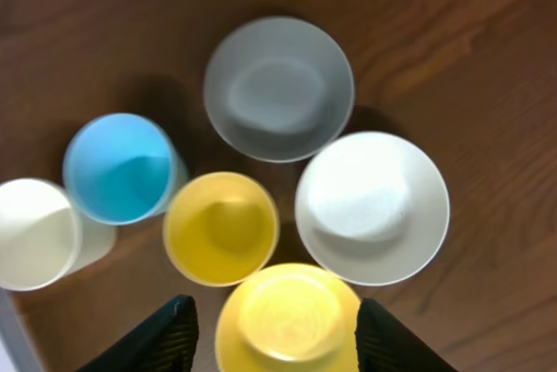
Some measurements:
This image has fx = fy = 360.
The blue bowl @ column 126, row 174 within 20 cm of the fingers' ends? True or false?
False.
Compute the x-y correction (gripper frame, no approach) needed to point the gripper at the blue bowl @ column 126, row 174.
13.0 cm to the left, 4.1 cm down.
